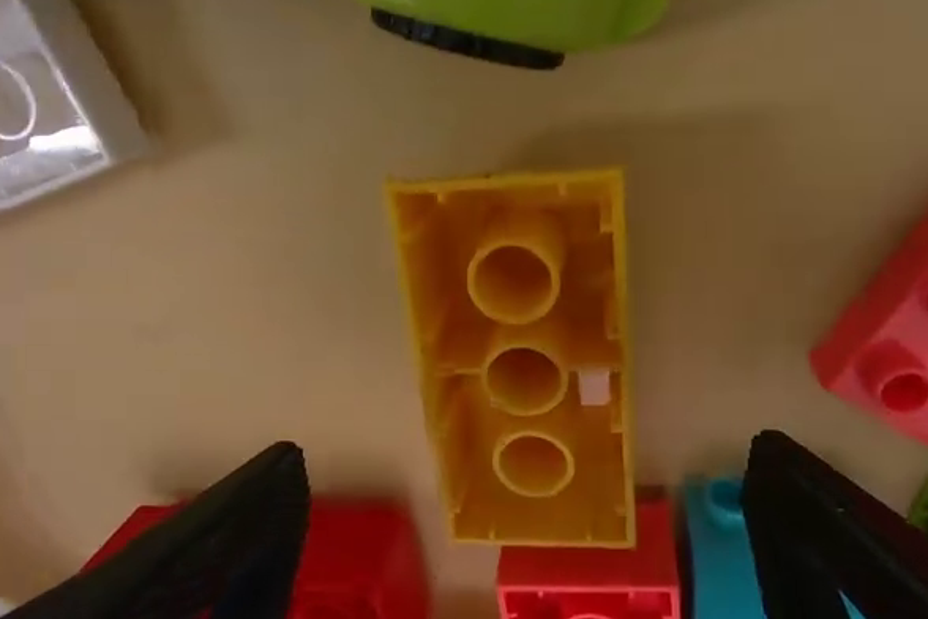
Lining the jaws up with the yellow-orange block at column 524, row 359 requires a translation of 0.1 cm right and 1.2 cm up.
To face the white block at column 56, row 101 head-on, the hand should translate 7.9 cm left and 4.9 cm up.
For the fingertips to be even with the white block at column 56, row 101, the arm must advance 3.4 cm.
